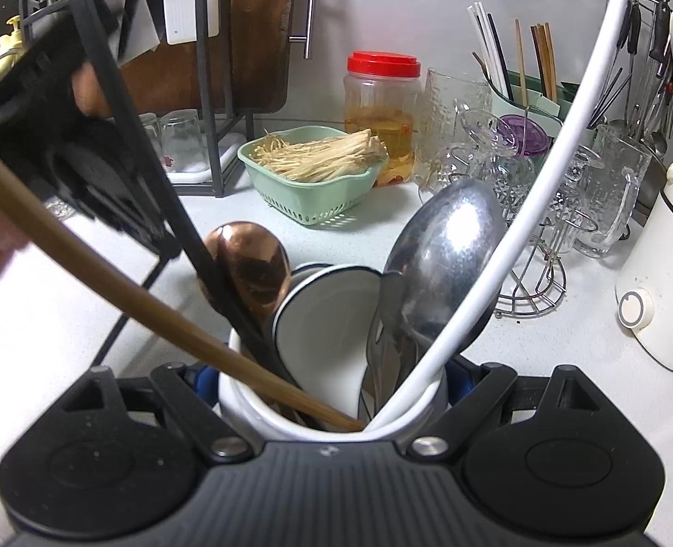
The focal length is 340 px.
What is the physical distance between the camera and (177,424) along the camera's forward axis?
0.210 feet

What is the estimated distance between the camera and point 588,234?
30.7cm

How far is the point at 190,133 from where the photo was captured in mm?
388

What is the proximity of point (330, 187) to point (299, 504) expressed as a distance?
0.923ft

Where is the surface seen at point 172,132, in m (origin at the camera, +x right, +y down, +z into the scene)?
(-0.210, -0.181, 0.376)

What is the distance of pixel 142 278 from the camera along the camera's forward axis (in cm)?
28.0

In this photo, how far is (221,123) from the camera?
0.370 m

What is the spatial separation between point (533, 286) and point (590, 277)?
10.1 cm

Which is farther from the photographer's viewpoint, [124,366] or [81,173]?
[124,366]

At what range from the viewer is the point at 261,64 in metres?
0.357

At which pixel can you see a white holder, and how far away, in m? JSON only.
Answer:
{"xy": [252, 405], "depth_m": 0.082}

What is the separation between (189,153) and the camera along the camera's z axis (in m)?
0.402

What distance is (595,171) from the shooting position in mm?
255

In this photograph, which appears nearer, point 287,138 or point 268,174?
point 268,174

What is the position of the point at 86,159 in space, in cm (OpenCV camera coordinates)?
(-12.3, -5.6, 12.9)

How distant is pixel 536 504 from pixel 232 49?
471 millimetres

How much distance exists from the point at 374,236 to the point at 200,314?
0.606ft
